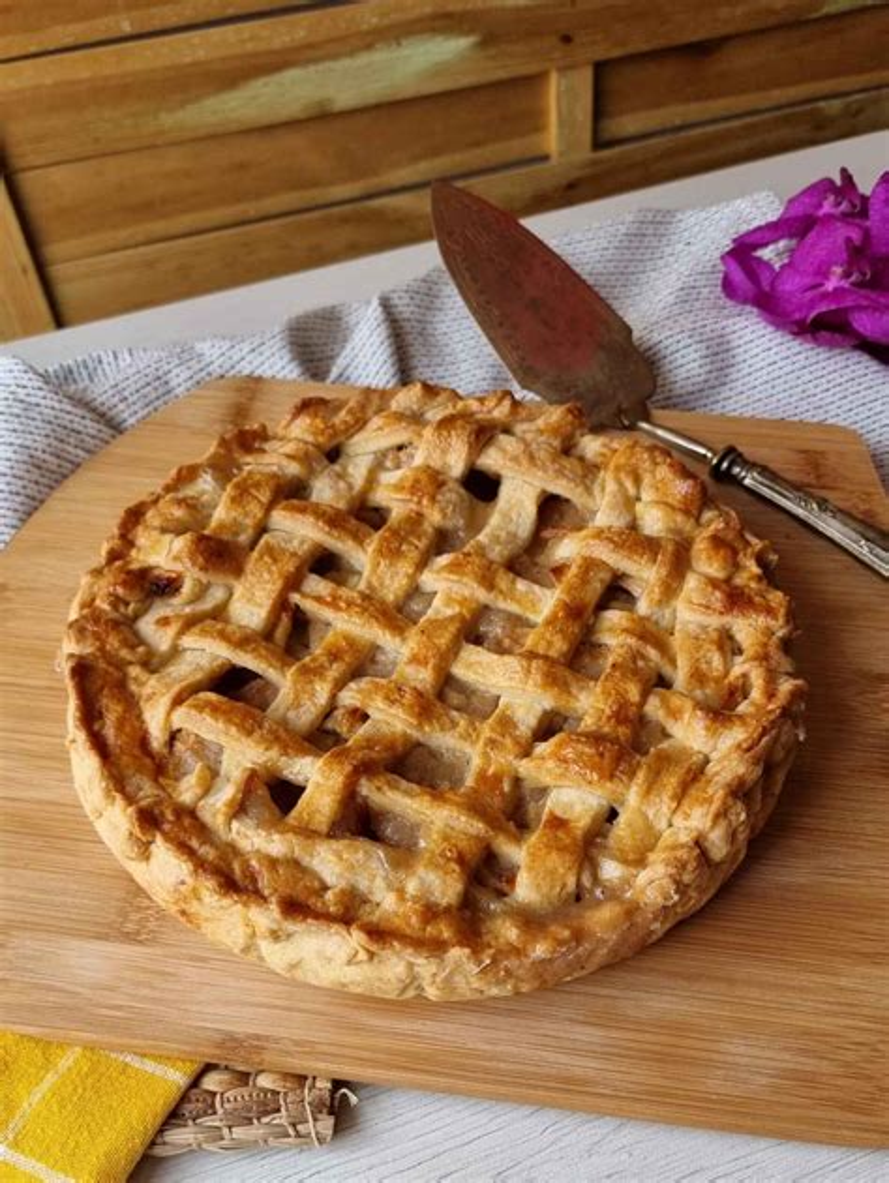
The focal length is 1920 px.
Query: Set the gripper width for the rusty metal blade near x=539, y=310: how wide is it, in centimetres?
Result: approximately 4.4 centimetres
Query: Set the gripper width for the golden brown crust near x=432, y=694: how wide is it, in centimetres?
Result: approximately 23.1 centimetres
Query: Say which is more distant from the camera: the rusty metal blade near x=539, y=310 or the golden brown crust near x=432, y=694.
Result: the rusty metal blade
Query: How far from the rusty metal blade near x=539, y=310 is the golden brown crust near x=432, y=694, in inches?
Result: approximately 8.3 inches
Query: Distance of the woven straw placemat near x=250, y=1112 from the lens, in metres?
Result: approximately 0.583 metres
